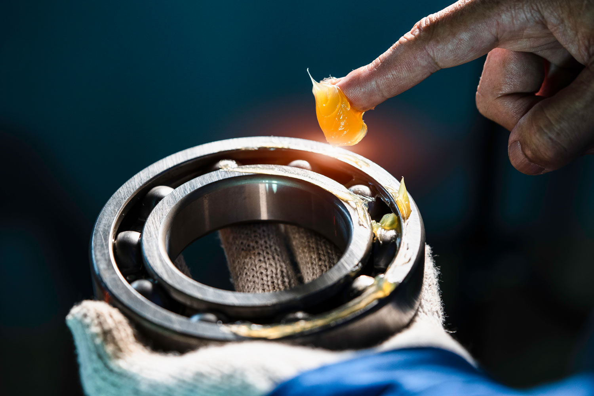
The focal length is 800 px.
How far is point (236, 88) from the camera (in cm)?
47.1
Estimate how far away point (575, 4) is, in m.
0.292
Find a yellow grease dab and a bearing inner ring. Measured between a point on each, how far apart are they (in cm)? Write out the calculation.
Yellow grease dab: at (337, 115), depth ≈ 31.9 cm
Bearing inner ring: at (255, 206), depth ≈ 31.6 cm
Offset in the image plane ≈ 4.9 cm
Depth offset = 31.9 - 31.6 = 0.3 cm
Distance = √(offset in the image plane² + depth offset²) = √(4.9² + 0.3²) = 4.9 cm
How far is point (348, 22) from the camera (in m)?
0.456
